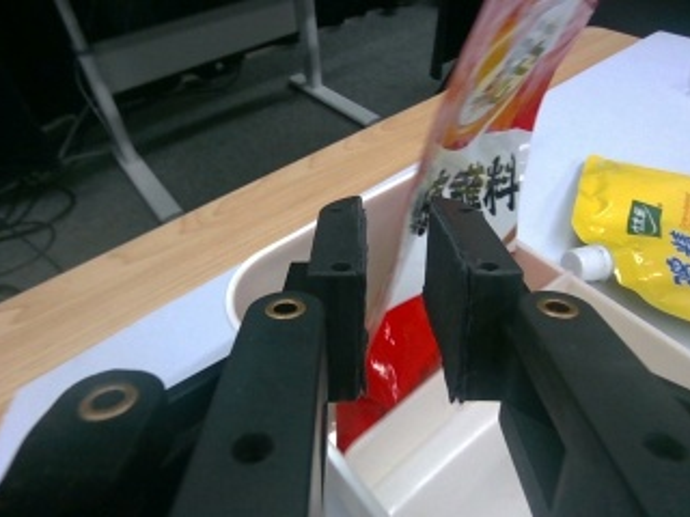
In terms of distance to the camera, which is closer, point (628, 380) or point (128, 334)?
point (628, 380)

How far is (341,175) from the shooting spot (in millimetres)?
402

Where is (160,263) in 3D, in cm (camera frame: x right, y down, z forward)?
(-13.0, 0.4, 33.6)

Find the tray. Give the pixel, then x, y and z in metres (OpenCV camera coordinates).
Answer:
(266, 268), at (-0.028, 0.004, 0.172)

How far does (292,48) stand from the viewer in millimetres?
2267

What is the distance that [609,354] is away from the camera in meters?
0.06

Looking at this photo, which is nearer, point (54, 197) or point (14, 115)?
point (14, 115)

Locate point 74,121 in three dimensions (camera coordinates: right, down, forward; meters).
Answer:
(-0.932, -0.473, 1.652)

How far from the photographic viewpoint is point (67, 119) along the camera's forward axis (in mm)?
1661

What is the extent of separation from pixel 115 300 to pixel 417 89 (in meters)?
1.78

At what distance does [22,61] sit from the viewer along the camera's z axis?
148.3 centimetres

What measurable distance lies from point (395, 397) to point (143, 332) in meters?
0.17

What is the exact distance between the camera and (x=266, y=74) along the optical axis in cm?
207.5

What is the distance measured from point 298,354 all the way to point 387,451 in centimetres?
13.9

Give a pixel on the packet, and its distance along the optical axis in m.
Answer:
(481, 138), 0.166 m

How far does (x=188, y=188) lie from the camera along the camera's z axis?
150.0 cm

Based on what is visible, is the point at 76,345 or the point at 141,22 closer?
the point at 76,345

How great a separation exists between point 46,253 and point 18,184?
399 mm

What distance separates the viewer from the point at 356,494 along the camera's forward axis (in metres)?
0.12
